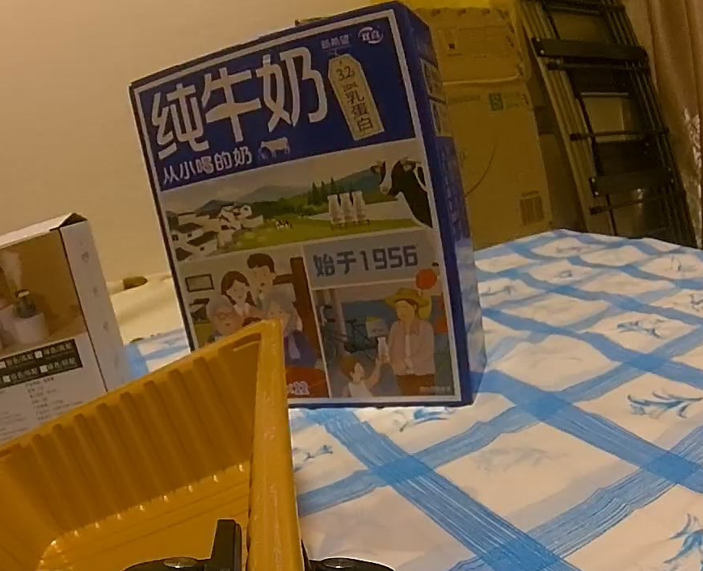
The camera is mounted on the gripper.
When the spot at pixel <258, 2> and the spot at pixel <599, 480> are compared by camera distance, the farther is the spot at pixel <258, 2>.
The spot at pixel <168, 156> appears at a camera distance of 18 in.
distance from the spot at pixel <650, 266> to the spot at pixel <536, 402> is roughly 16 in
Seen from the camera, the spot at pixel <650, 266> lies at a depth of 28 in.
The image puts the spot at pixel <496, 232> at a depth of 38 in.
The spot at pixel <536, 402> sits 15 in from the camera.
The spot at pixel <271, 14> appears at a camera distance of 51 in.
